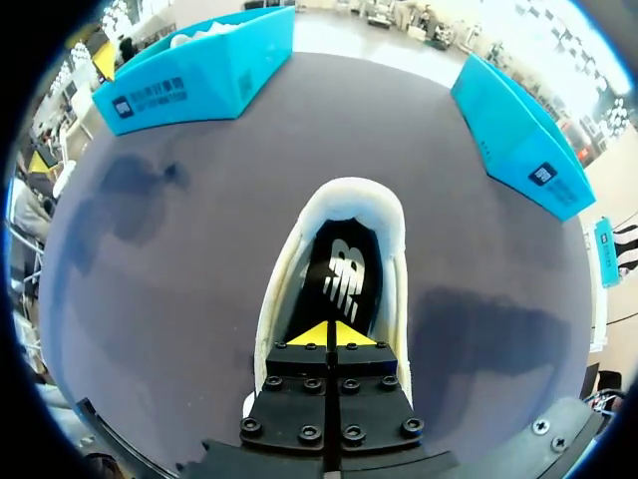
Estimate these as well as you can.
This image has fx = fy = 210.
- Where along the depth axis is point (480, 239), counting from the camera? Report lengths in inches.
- Approx. 8.9 inches
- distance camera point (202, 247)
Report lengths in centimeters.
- Approx. 18.2 centimeters
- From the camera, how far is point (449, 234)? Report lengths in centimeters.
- Approx. 22.1 centimeters
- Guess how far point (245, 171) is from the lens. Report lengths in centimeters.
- Approx. 21.6 centimeters
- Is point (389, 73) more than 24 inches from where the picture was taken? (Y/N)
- N
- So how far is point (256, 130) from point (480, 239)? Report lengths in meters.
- Approx. 0.332 meters
